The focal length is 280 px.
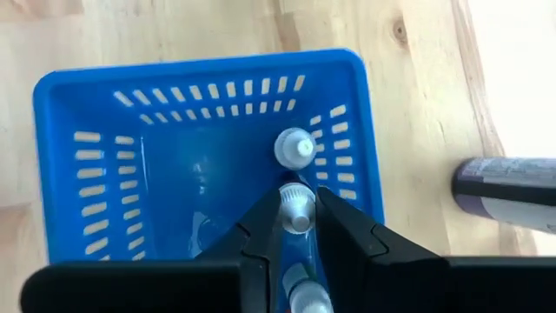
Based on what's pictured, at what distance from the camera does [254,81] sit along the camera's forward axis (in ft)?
0.361

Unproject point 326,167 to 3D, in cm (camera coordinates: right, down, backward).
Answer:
(2.3, 0.5, -13.0)

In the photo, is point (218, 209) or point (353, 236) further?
point (218, 209)

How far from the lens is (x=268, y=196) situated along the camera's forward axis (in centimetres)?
9.6

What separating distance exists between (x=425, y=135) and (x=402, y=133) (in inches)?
0.56

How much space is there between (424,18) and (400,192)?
0.104 m

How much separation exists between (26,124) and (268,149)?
0.409ft

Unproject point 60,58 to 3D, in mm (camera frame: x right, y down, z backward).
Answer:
(-113, -51, -147)

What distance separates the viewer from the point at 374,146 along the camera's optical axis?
103mm

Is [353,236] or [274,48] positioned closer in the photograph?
[353,236]

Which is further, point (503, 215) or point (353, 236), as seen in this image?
point (503, 215)

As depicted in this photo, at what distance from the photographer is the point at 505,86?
6.78 inches

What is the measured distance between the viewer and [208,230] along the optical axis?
0.150 meters

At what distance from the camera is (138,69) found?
0.096m

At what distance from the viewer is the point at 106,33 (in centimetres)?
14.9

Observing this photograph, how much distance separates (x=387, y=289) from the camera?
0.172 feet

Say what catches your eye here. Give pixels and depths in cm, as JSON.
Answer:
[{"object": "small white-capped bottle", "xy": [297, 211], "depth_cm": 9.8}, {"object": "blue perforated basket", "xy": [131, 183], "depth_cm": 13.6}]

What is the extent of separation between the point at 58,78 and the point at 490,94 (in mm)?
217
